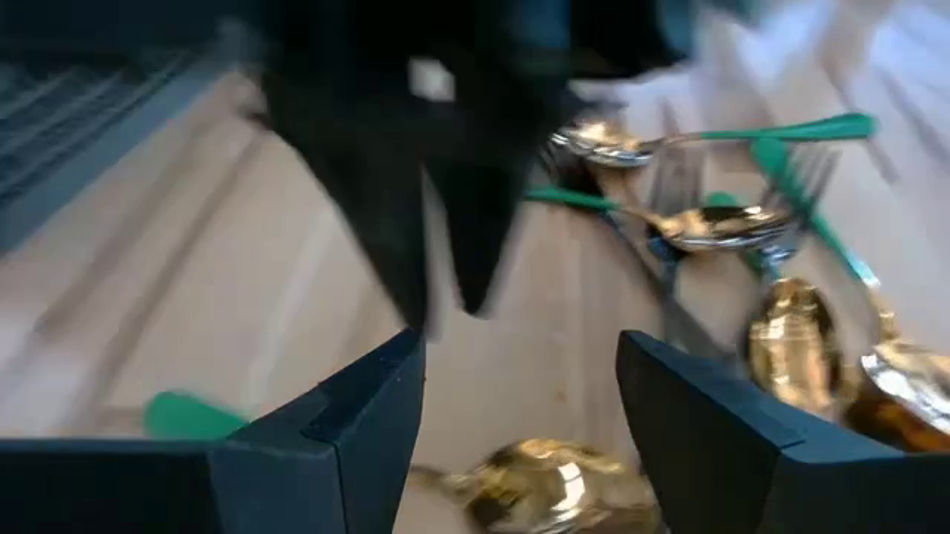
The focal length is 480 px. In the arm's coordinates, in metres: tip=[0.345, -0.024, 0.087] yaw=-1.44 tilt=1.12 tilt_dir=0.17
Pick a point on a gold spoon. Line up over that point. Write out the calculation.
Gold spoon: pixel (557, 482)
Going straight down, the gripper lands at: (528, 467)
Gap right in the image ≈ 0.008 m
Gap up in the image ≈ -0.005 m
Image right, in the arm's axes = (cos(yaw), sin(yaw)) = (cos(-1.44), sin(-1.44)) = (0.130, -0.991)
Image up, in the arm's axes = (-sin(yaw), cos(yaw)) = (0.991, 0.130)
Move = gap right × image right + gap up × image up = 0.008 × (0.130, -0.991) + (-0.005) × (0.991, 0.130) = (-0.004, -0.009) m
Goal = tip + move = (0.345, -0.024) + (-0.004, -0.009) = (0.341, -0.033) m
Length of the move = √((-0.004)² + (-0.009)²) = 0.010 m
Lined up to begin with (within 0.02 m)? 0.010 < 0.02, so yes
